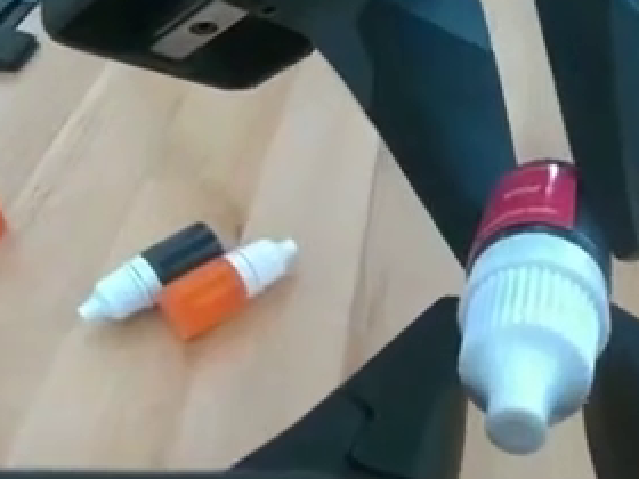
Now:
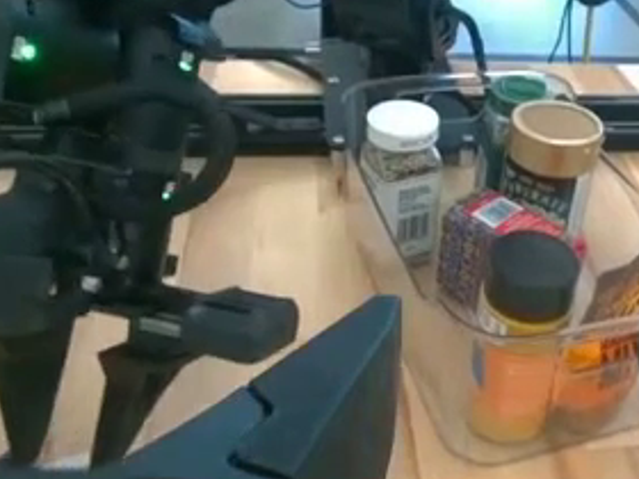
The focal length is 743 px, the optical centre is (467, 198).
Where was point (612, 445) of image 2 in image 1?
out of view
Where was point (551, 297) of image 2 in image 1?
out of view
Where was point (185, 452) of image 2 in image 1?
on the gripper
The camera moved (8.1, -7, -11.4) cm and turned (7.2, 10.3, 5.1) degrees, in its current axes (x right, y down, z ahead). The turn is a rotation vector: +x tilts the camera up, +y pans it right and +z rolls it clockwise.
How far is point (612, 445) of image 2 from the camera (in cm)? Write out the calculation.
Match in image 1: out of view, so can't triangulate
Depth ≈ 41.0 cm
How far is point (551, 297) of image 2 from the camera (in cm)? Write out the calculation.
Match in image 1: out of view, so can't triangulate
Depth ≈ 34.3 cm
